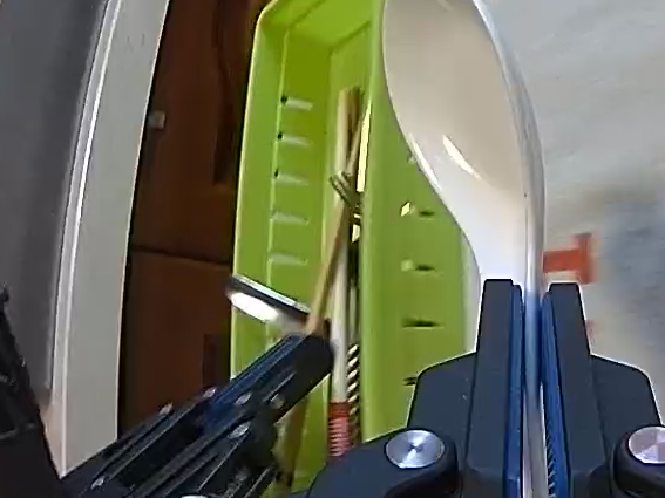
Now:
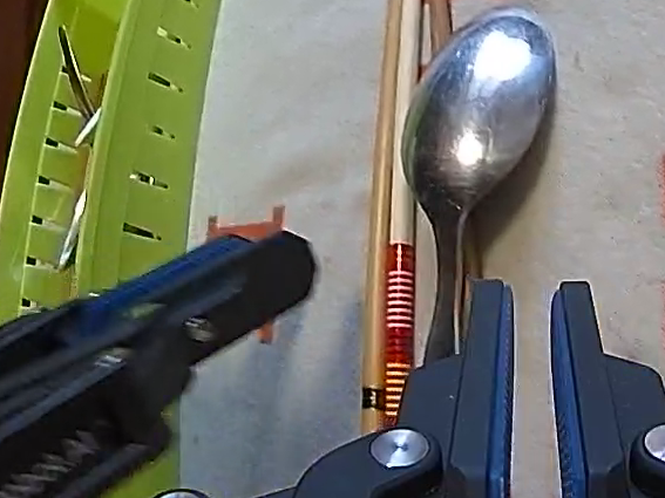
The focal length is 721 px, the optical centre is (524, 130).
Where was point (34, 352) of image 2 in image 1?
moved
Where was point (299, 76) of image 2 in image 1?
[584, 97]
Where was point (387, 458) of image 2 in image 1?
on the gripper
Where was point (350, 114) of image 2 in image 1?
[655, 137]
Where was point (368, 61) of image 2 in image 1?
out of view
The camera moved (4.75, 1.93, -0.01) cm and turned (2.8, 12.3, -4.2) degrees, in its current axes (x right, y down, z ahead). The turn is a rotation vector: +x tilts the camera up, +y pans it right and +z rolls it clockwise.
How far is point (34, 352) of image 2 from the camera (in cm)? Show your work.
In image 1: it moved, so can't triangulate
Estimated depth ~ 14.5 cm
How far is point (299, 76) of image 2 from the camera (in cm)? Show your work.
In image 1: (584, 97)
Lens distortion: too large to triangulate
Estimated depth ~ 24.6 cm
